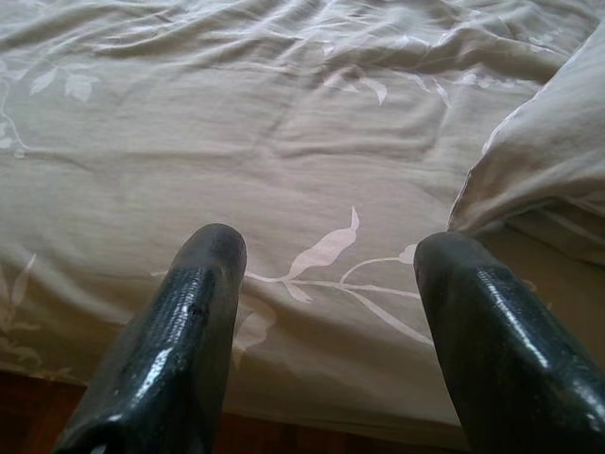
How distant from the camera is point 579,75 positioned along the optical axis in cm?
23.5

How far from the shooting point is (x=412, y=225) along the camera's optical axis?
287 millimetres

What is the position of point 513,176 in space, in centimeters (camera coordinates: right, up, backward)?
(12.4, 3.0, -22.7)

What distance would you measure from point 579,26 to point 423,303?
44.4 cm

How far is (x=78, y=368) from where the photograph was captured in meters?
0.368

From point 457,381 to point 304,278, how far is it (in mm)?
195

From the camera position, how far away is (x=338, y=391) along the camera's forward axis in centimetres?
26.6

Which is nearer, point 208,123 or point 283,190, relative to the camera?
point 283,190

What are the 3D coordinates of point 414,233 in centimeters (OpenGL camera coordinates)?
(8.0, -0.5, -28.3)

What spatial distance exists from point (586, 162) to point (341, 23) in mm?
292

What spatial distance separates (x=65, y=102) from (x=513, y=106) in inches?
16.64

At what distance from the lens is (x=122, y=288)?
0.283 meters

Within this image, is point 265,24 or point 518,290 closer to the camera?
point 518,290

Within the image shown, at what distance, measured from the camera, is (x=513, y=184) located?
0.227 meters

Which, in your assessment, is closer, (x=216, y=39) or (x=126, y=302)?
(x=126, y=302)

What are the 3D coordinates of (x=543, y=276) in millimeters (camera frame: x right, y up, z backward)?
(161, -34, -258)

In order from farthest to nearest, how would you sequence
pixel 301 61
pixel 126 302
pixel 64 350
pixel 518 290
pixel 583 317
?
pixel 301 61
pixel 64 350
pixel 126 302
pixel 583 317
pixel 518 290

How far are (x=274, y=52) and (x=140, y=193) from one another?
19.7 centimetres

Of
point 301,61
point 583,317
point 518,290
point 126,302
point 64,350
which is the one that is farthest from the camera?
point 301,61

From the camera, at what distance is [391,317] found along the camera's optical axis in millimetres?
257

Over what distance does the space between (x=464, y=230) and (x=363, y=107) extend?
0.155 metres

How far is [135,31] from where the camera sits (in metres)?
0.415

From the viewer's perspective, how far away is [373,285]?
0.266 metres
